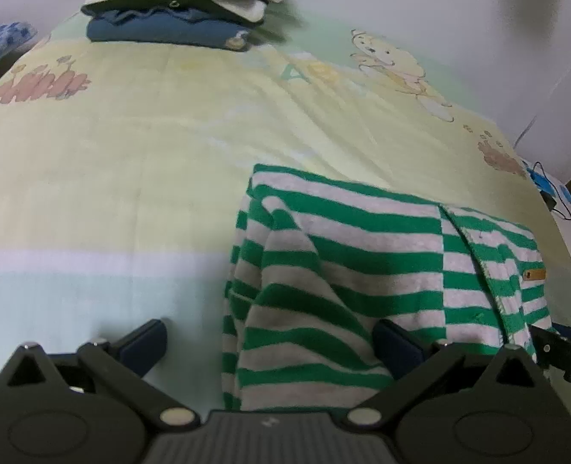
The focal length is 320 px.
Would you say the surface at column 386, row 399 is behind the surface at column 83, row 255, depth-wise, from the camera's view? No
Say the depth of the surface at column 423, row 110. Roughly 0.387 m
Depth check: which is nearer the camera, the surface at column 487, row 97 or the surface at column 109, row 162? The surface at column 109, row 162
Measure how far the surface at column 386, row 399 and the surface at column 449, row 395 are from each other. Roughly 0.015 m
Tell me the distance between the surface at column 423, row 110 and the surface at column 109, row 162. Roughly 0.386 m
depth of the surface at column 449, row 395 Roughly 0.060 m
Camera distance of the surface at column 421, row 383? Roughly 0.069 m
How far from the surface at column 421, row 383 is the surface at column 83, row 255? Roughly 0.172 m
